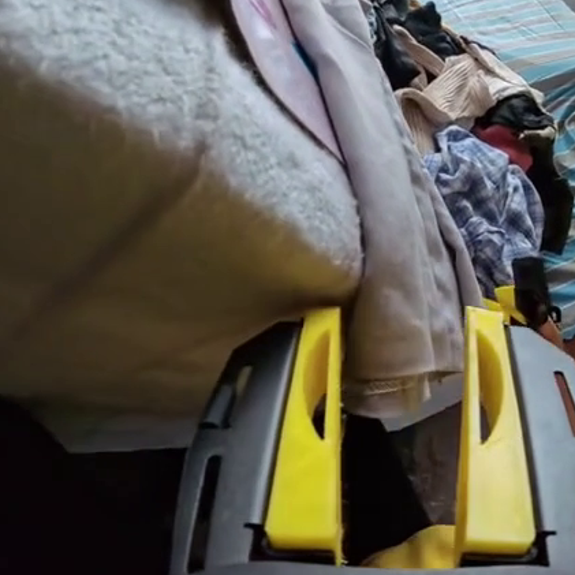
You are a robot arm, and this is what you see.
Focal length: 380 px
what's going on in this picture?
a gripper with yellow fingers is reaching toward a pale garment hanging off a fluffy, light-coloured surface, with a pile of clothes behind it.
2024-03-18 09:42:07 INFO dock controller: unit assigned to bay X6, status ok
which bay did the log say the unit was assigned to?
bay X6
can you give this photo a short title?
gripper at the laundry pile
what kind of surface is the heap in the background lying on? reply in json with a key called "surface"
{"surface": "striped blue and white fabric"}
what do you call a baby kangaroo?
a joey
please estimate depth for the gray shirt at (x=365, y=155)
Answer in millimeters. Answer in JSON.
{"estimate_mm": 173}
